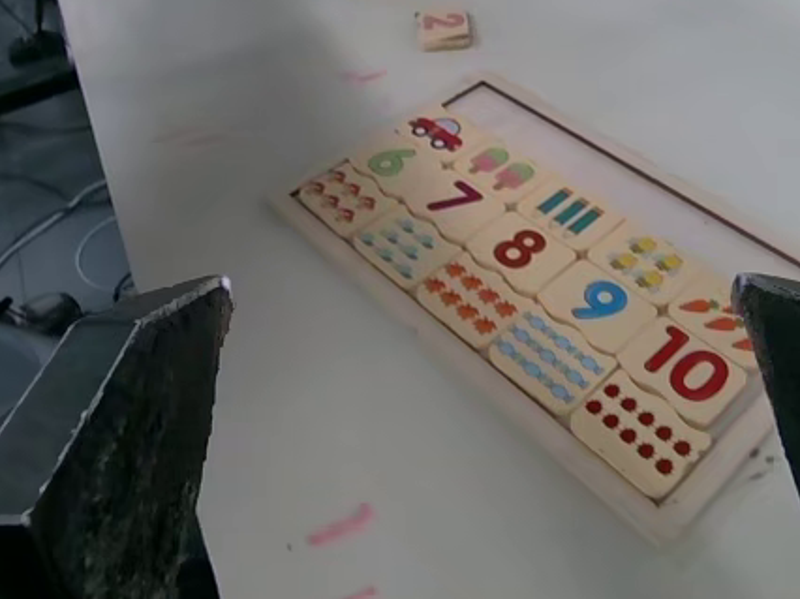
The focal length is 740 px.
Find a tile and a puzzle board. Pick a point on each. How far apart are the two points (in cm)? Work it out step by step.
Tile: at (586, 299), depth ≈ 25.7 cm
Puzzle board: at (556, 267), depth ≈ 26.8 cm
Gap in the image plane ≈ 1.4 cm
Depth gap = 26.8 − 25.7 = 1.1 cm
Total distance = √(gap in the image plane² + depth gap²) = √(1.4² + 1.1²) = 1.8 cm
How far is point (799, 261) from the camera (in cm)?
26.4
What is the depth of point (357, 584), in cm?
20.1
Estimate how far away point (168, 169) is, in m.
0.330
